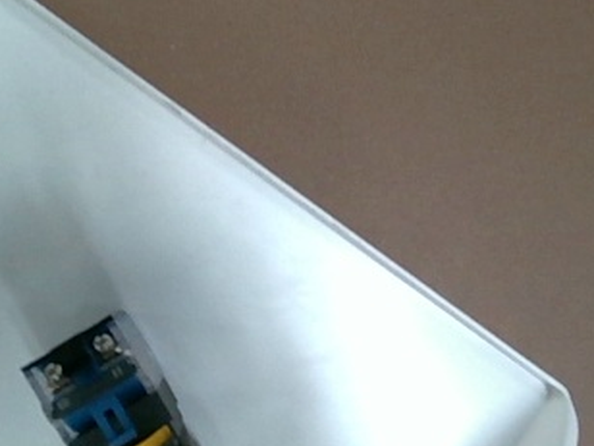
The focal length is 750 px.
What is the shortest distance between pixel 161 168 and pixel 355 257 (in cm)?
7.1

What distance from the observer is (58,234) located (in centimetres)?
24.0

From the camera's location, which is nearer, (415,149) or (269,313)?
(269,313)

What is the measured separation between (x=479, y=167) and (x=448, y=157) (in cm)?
1.4

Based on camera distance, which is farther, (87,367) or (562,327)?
(562,327)

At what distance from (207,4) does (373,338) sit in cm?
16.1

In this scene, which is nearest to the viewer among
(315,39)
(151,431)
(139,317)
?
(151,431)

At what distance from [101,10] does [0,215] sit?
0.384 ft

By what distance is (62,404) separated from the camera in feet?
0.66

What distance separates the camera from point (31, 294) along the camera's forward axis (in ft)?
0.78

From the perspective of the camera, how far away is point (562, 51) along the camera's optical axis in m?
0.33

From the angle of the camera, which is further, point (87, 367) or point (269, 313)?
point (269, 313)

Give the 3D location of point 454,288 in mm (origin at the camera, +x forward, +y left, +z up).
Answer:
(323, -67, -28)

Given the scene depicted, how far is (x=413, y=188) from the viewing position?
1.061 ft

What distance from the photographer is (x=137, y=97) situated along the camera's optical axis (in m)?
0.24

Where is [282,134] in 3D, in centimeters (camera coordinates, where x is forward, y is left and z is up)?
(31.9, 0.7, 3.8)

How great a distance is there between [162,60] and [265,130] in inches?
2.06

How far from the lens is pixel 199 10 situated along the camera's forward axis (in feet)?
1.04

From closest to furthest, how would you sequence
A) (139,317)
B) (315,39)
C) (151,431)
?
(151,431)
(139,317)
(315,39)

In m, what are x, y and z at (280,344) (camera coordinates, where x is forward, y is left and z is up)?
(0.247, 0.006, -0.040)

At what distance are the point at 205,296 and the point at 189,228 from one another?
2.3 cm

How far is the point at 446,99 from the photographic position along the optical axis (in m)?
0.33

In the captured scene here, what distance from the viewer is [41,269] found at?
239 mm
